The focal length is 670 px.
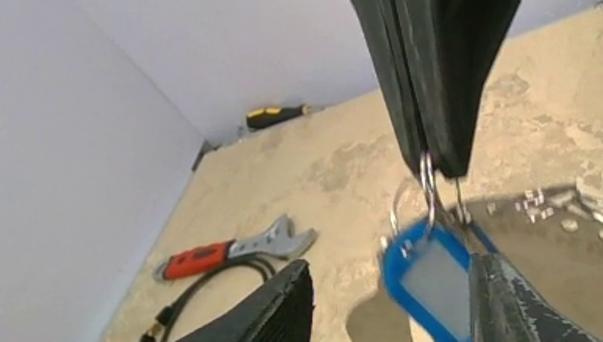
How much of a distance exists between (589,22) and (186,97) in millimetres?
632

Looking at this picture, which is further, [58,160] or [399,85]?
[58,160]

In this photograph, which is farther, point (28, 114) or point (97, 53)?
point (97, 53)

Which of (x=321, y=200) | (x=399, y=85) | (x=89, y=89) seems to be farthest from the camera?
(x=89, y=89)

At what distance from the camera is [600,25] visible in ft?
2.257

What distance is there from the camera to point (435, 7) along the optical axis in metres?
0.150

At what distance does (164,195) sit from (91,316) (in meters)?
0.213

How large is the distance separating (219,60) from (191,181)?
0.183 metres

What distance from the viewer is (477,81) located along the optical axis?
0.537 feet

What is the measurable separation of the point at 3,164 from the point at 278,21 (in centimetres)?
37.7

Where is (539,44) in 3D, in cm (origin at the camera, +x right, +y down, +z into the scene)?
(27.4, -14.6, 73.6)

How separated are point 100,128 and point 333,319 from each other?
1.680 feet

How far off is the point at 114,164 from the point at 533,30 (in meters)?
0.597

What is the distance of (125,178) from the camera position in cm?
100.2

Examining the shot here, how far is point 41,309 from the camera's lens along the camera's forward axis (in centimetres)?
85.9

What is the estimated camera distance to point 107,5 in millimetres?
1009

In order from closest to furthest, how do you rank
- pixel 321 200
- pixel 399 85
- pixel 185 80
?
pixel 399 85
pixel 321 200
pixel 185 80

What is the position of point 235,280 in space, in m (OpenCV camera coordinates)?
(-0.069, 0.121, 0.776)

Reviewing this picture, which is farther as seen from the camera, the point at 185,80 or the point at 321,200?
the point at 185,80

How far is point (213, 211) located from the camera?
926mm

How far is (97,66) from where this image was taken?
1015mm

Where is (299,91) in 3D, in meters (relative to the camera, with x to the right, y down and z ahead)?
(0.001, -0.118, 1.015)

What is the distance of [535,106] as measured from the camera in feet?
2.164
